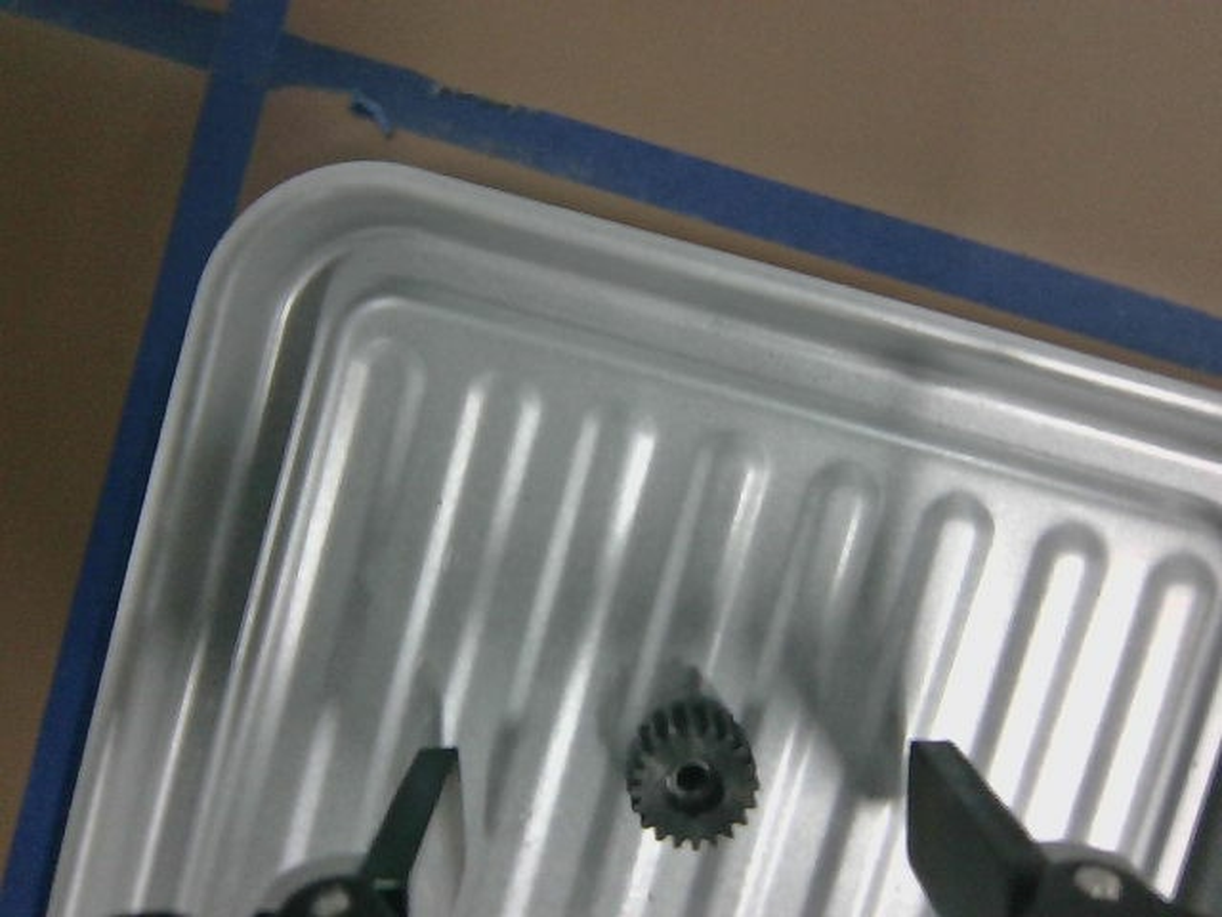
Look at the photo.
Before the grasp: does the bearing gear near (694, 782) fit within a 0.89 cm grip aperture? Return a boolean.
False
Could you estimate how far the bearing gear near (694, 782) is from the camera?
Around 5.8 in
